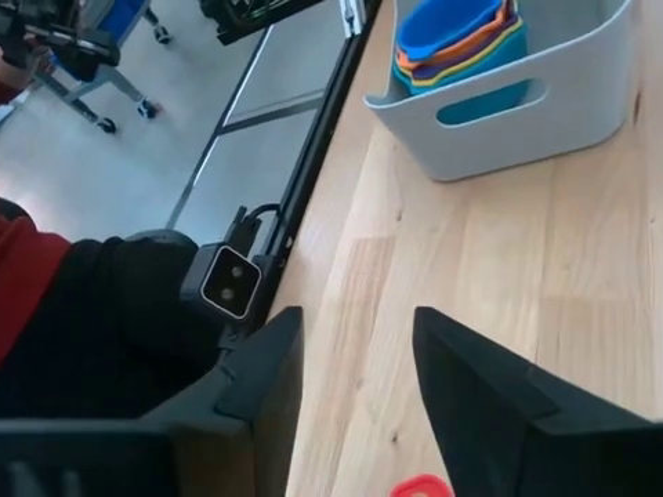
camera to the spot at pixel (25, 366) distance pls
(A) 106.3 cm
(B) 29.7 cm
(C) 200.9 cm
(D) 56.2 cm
(D)
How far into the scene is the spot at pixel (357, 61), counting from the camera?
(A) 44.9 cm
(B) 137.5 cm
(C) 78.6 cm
(A)
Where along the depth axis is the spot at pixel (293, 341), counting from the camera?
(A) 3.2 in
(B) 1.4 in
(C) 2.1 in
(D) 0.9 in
(A)
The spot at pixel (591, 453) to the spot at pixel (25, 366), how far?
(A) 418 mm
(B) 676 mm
(B)
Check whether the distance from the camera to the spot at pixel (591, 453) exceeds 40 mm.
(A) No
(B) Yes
(B)
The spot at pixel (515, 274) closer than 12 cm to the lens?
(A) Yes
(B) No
(B)
